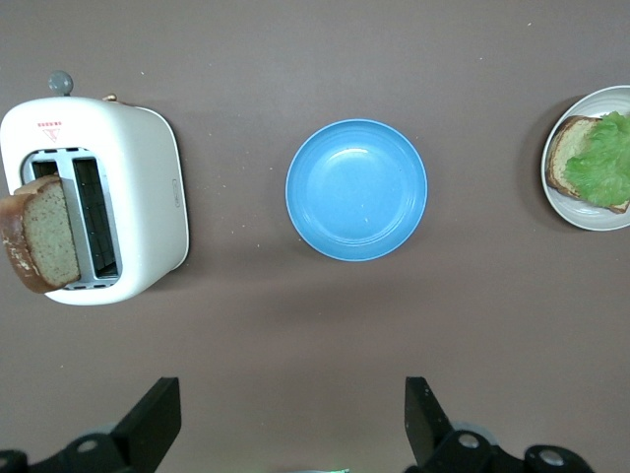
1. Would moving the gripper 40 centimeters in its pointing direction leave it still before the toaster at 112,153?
no
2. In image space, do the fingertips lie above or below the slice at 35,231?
below
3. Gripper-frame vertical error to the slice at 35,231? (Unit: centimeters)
5.5 centimeters up
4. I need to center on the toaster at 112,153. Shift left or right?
left
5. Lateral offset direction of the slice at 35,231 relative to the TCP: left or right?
left
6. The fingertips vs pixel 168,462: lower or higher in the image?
higher
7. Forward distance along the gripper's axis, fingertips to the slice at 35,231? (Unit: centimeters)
18.9 centimeters
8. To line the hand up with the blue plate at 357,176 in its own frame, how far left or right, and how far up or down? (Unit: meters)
0.066 meters to the right, 0.119 meters up
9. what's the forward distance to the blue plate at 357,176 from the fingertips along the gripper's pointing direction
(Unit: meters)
0.392 meters
